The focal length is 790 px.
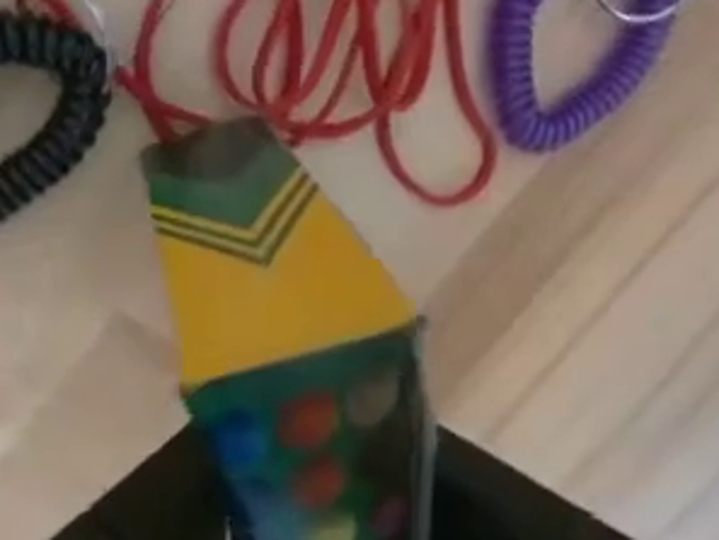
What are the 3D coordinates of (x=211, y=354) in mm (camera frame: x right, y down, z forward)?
(-16, 9, 82)

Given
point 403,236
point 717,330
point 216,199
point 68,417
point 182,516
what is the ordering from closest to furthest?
point 182,516, point 216,199, point 68,417, point 403,236, point 717,330

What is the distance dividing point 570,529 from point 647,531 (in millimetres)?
232

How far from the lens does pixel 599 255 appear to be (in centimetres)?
22.9

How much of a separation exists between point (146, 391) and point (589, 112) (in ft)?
0.420

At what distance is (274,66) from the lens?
0.170 metres

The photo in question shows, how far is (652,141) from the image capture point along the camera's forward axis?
0.734ft

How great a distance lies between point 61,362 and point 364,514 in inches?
4.27

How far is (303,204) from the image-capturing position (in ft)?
0.351

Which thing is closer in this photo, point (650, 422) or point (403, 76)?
point (403, 76)

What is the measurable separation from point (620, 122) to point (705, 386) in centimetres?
10.1

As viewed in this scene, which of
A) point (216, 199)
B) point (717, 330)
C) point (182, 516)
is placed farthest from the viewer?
point (717, 330)

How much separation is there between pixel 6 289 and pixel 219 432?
0.102 m

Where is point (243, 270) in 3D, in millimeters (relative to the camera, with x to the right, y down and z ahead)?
(-14, 0, 95)

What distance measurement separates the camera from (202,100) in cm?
16.6

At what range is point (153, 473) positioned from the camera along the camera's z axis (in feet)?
0.268

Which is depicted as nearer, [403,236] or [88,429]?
[88,429]

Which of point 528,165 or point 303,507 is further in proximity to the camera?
point 528,165

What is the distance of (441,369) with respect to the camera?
21.8 cm

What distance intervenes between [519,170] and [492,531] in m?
0.144

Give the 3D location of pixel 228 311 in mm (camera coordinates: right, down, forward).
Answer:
(-15, 5, 88)

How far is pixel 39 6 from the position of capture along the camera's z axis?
5.77 inches

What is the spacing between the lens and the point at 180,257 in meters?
0.099
